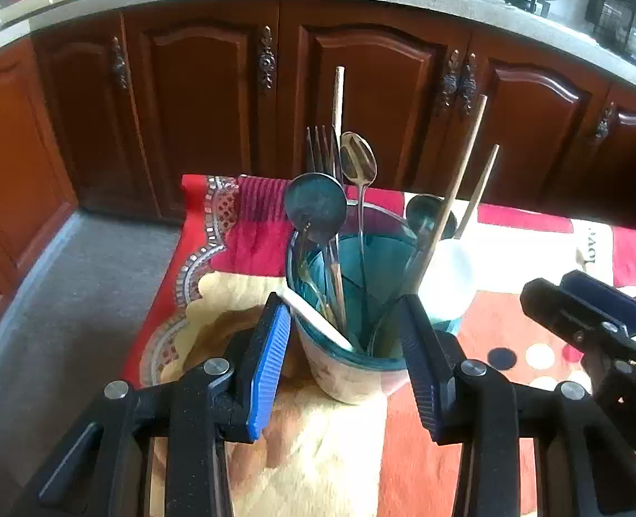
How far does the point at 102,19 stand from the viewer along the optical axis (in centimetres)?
55.8

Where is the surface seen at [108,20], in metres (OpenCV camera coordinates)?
(-0.527, -0.550, 0.561)

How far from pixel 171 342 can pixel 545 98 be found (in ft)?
2.782

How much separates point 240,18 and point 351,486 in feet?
2.560

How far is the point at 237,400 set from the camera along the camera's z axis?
0.079 metres

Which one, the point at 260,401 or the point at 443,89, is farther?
the point at 443,89

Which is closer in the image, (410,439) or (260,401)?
(260,401)

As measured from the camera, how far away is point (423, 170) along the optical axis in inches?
31.42

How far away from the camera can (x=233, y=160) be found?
2.790 ft

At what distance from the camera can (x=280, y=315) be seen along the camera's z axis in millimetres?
111

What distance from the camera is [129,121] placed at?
2.547 ft

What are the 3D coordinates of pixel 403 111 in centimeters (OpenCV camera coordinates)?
(18.8, -32.3, 69.0)

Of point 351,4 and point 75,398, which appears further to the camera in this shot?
point 75,398

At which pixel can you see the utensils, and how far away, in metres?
(341, 214), 0.208 metres

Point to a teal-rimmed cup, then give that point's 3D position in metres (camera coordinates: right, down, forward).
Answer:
(349, 383), at (0.021, 0.087, 0.226)

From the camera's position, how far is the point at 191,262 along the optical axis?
1.263 feet

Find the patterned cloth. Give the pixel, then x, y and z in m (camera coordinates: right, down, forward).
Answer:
(324,469), at (0.002, 0.173, 0.240)

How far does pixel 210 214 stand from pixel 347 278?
0.239 metres

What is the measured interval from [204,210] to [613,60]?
2.931ft

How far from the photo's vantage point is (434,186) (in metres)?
0.824
